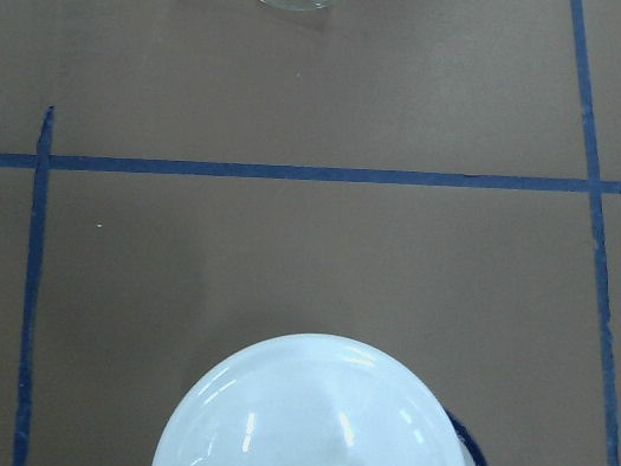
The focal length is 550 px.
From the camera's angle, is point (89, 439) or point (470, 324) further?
point (470, 324)

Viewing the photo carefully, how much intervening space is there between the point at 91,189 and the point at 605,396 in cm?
37.8

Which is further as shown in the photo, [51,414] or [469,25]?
[469,25]

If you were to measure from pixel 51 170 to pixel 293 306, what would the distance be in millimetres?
185

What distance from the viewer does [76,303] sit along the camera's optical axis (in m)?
0.348

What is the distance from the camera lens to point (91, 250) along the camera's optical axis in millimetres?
354

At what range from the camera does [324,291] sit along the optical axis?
1.216 feet

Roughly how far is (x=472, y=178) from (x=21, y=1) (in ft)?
1.108

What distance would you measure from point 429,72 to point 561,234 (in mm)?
149

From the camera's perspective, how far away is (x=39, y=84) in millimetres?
365

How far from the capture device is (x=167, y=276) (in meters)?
0.358

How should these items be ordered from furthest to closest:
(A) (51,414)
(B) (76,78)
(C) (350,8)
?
(C) (350,8)
(B) (76,78)
(A) (51,414)

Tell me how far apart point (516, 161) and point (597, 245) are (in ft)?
0.275

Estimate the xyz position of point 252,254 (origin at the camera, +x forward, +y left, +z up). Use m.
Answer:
(0.367, 0.039, -0.015)

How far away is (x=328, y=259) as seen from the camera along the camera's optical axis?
37.4 cm

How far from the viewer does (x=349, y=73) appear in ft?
1.296

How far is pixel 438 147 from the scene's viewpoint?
39.6 cm

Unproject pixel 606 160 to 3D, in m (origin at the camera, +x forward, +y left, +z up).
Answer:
(0.414, -0.217, 0.053)

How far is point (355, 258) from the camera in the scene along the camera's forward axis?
14.83 inches

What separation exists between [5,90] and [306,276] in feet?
0.784

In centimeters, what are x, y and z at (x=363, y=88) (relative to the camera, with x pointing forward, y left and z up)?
(39.5, -3.8, 10.3)

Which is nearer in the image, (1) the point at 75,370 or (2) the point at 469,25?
(1) the point at 75,370

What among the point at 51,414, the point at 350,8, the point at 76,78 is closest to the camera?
the point at 51,414
